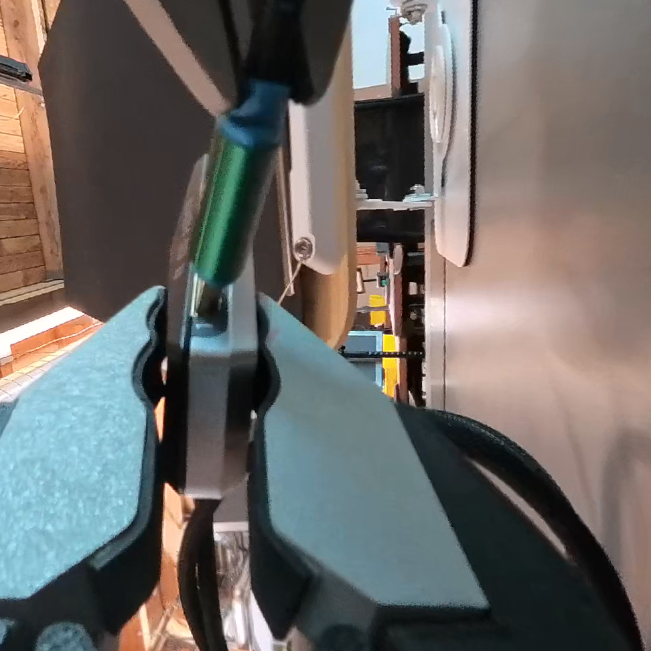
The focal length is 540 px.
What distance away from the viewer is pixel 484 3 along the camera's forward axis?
304 mm

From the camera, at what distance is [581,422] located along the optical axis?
180 mm

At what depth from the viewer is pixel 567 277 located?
0.189 meters

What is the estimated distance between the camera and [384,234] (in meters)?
1.811

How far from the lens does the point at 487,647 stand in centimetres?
6.4

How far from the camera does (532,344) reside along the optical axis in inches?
9.01

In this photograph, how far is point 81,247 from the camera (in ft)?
1.765
